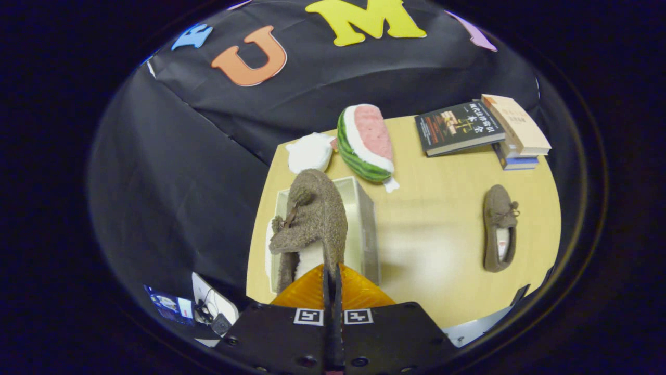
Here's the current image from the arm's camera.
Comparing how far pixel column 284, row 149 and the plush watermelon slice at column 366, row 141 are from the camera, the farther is pixel column 284, row 149.
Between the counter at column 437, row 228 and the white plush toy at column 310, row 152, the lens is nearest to the counter.
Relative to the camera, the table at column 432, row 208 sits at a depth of 37.3 cm.
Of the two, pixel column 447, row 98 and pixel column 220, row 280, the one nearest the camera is pixel column 447, row 98.
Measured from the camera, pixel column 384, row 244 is 38.6 cm away.
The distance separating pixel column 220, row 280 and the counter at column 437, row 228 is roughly 138.8 cm.
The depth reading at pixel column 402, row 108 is 60.2 cm.
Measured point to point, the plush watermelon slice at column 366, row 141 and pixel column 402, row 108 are 40.0 cm apart.
